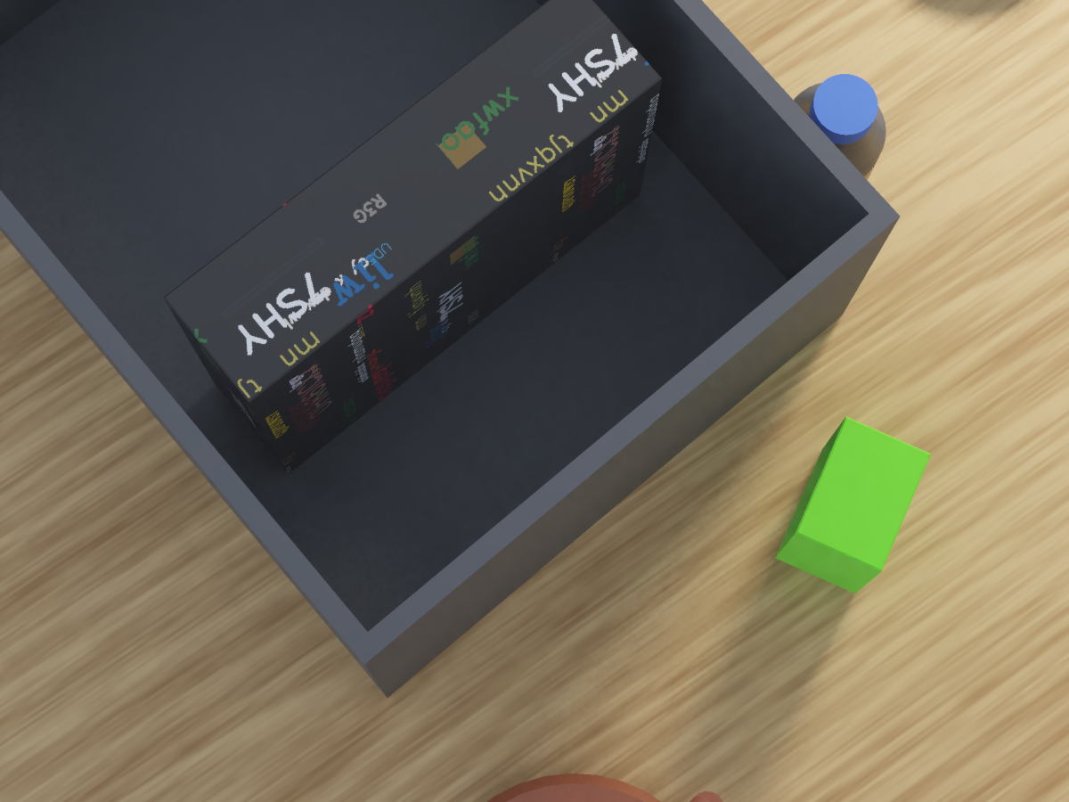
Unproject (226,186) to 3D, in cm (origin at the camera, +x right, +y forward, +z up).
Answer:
(-15.8, 111.5, 11.0)

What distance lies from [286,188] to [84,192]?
10.4cm

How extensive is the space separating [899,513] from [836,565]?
4.4 centimetres

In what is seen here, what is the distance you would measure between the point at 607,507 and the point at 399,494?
10.5 cm

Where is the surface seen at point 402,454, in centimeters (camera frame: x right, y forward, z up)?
(-6.6, 108.6, -2.7)

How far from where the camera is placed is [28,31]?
113.2 cm

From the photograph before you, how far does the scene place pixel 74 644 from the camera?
3.499 feet

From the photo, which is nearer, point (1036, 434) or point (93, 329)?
point (93, 329)

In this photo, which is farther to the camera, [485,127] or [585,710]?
[585,710]

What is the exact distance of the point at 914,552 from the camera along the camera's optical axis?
108.1 centimetres

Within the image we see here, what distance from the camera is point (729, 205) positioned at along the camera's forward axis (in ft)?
3.62

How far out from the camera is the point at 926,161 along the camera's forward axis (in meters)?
1.12

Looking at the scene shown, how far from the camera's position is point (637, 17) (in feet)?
3.34

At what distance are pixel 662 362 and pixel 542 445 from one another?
74 mm

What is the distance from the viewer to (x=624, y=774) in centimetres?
105.6

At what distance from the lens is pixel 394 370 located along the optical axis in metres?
1.05

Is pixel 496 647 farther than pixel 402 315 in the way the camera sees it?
Yes
